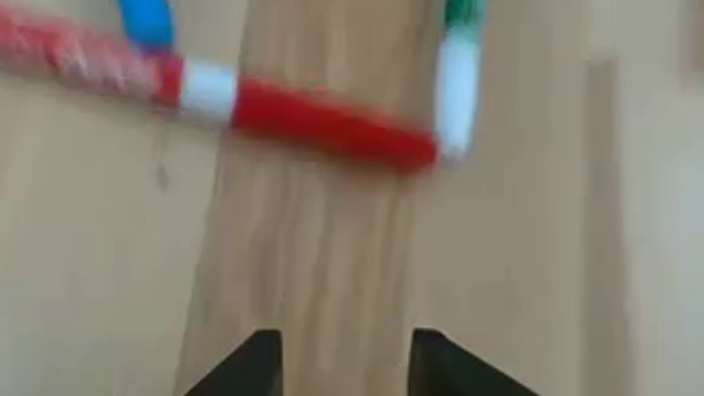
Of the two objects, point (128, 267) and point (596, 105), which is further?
point (596, 105)

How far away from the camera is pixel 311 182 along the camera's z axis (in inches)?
6.21

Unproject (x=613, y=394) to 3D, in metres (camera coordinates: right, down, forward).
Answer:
(0.060, 0.046, 0.162)

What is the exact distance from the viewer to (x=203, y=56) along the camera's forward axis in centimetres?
16.0

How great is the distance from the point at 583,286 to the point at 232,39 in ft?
0.34

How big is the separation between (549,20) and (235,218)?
0.338 ft

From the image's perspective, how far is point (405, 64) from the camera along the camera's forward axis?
175 millimetres

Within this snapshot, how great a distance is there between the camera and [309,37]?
17.0 cm

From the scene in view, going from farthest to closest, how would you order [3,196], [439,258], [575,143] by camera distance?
[575,143]
[439,258]
[3,196]

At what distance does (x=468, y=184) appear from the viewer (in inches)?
6.67

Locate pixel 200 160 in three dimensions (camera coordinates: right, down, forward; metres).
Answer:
(-0.034, -0.008, 0.152)

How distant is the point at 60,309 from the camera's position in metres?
0.13

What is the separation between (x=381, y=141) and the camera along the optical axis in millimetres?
157

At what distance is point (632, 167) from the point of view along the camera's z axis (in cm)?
18.5

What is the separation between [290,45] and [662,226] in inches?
4.09

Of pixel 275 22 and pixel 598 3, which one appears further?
pixel 598 3

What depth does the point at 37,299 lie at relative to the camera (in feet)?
0.43

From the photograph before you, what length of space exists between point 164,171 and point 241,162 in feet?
0.06

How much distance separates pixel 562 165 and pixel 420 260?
48 millimetres

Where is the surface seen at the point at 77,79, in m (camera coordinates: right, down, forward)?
(-0.060, -0.026, 0.148)

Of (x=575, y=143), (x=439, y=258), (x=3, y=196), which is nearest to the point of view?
(x=3, y=196)

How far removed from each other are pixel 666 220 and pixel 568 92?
0.134 ft

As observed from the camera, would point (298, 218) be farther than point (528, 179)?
No
